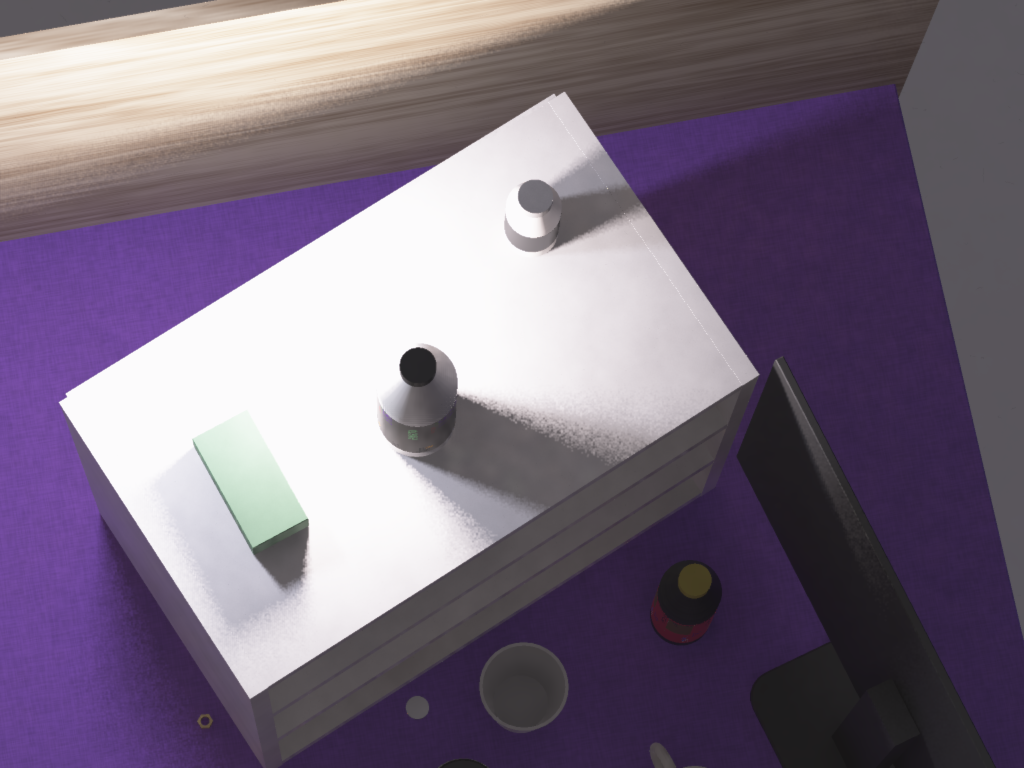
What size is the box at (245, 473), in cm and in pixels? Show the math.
Actual span ≈ 11.2 cm
Opposite edges: (219, 424), (282, 539)
Apparent span = √((282 - 219)² + (539 - 424)²) = 131 px
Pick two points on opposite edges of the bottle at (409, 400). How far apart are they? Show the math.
Actual span ≈ 6.4 cm
Opposite edges: (377, 400), (456, 400)
Apparent span = 456 - 377 = 79 px
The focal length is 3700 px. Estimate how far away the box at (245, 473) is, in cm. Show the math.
Distance = focal length · actual span / apparent span = 3700 · 11.2 / 131 = 316.3 cm
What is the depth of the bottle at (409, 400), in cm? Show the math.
Distance = focal length · actual span / apparent span = 3700 · 6.4 / 79 = 299.7 cm
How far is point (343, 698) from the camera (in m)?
3.382
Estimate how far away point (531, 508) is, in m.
3.128
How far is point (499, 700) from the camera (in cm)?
353.1
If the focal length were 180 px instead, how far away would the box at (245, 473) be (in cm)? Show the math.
Distance = focal length · actual span / apparent span = 180 · 11.2 / 131 = 15.4 cm
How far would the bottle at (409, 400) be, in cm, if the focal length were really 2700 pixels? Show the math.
Distance = focal length · actual span / apparent span = 2700 · 6.4 / 79 = 218.7 cm
